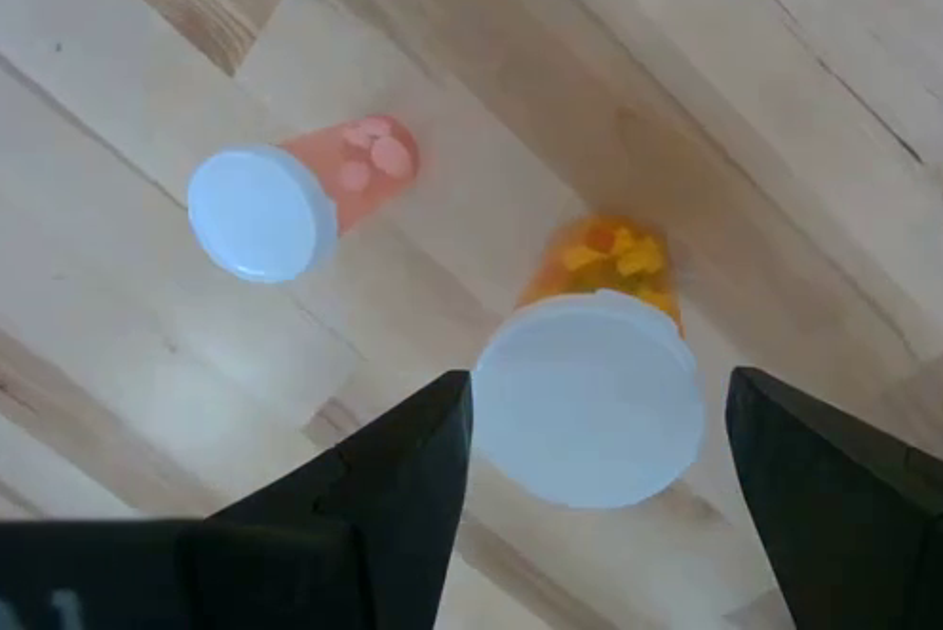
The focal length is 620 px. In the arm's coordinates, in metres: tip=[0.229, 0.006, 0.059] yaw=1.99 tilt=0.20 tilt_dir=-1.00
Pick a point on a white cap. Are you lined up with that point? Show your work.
White cap: at (584, 398)
Going straight down, the gripper lands at: (602, 382)
Error right in the picture ≈ -0.003 m
Error up in the picture ≈ -0.004 m
Picture right, in the arm's axes = (cos(yaw), sin(yaw)) = (cos(1.99), sin(1.99)) = (-0.407, 0.913)
Picture up, in the arm's axes = (-sin(yaw), cos(yaw)) = (-0.913, -0.407)
Move = error right × picture right + error up × picture up = -0.003 × (-0.407, 0.913) + (-0.004) × (-0.913, -0.407) = (0.005, -0.001) m
Goal = tip + move = (0.229, 0.006) + (0.005, -0.001) = (0.234, 0.005) m
Length of the move = √(0.005² + (-0.001)²) = 0.005 m
Lined up (within 0.02 m)? 0.005 < 0.02, so yes
